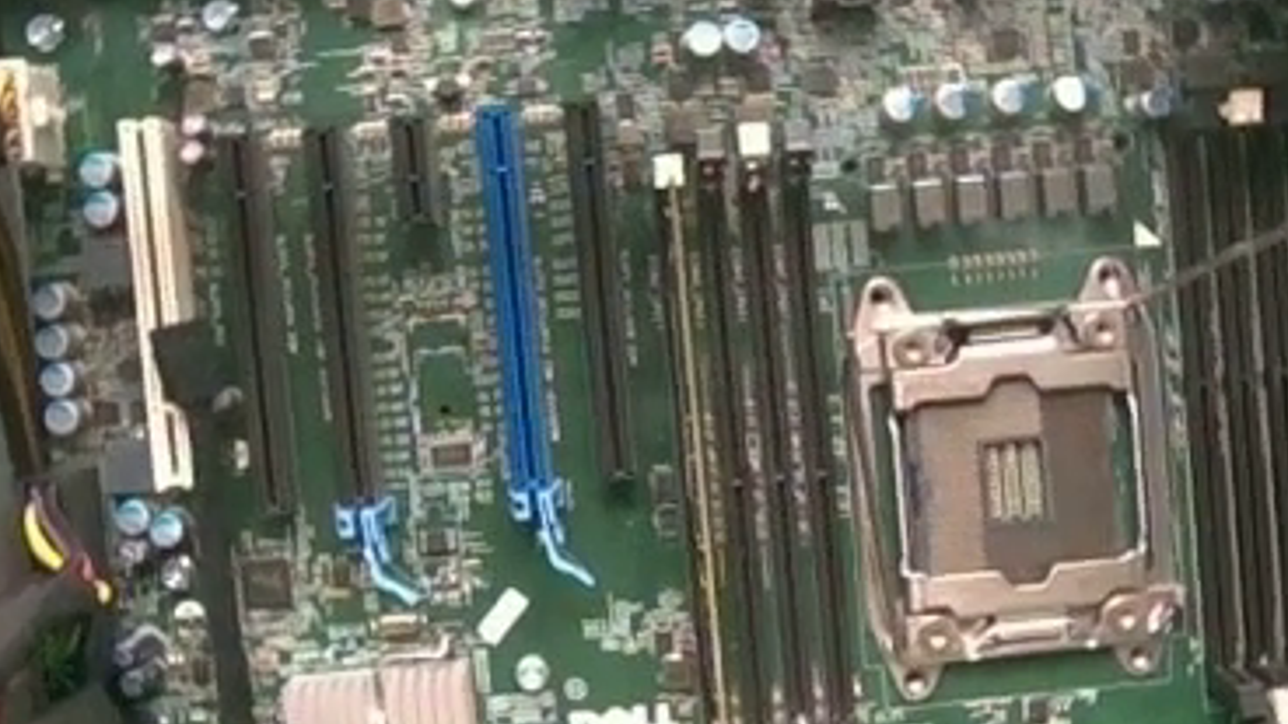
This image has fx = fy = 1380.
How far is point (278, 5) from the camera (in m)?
0.332
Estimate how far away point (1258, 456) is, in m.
0.341
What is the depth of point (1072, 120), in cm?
33.8
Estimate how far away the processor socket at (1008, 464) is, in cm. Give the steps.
Actual size: about 8.4 cm
Edges: (993, 314), (1029, 655)
Size in pixels = sqrt((1029 - 993)^2 + (655 - 314)^2) = 343 px
Depth = focal length * actual size / size in pixels = 1380 * 8.4 / 343 = 33.8 cm
